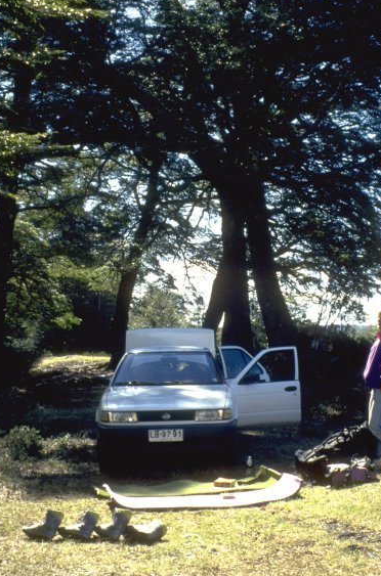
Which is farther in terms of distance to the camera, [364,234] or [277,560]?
[364,234]

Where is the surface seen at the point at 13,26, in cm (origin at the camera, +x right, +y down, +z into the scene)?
(-248, -369, 1106)

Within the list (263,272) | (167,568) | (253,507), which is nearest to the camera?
(167,568)

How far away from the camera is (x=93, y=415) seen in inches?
727

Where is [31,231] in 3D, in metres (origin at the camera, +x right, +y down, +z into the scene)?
(-6.03, -2.13, 29.49)

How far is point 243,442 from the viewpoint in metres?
13.7

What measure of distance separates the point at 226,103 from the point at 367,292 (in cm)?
749

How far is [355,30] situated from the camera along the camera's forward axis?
770 inches

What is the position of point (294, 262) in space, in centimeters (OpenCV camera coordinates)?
(358, -88, 2645)

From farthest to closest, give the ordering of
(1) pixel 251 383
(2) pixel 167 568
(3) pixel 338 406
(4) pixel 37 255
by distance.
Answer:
1. (4) pixel 37 255
2. (3) pixel 338 406
3. (1) pixel 251 383
4. (2) pixel 167 568

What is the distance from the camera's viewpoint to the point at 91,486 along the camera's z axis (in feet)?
31.7

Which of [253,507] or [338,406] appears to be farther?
[338,406]

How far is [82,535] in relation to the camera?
655cm

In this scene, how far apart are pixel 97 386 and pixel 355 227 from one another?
1140 cm

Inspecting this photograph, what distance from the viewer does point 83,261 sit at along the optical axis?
28071 millimetres

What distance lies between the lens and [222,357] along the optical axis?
578 inches

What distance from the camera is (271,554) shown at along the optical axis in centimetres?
597

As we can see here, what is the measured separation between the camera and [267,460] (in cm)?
1168

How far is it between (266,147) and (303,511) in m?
14.8

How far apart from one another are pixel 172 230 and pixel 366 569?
20.5 m

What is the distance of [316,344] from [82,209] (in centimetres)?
931

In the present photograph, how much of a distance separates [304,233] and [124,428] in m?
15.8
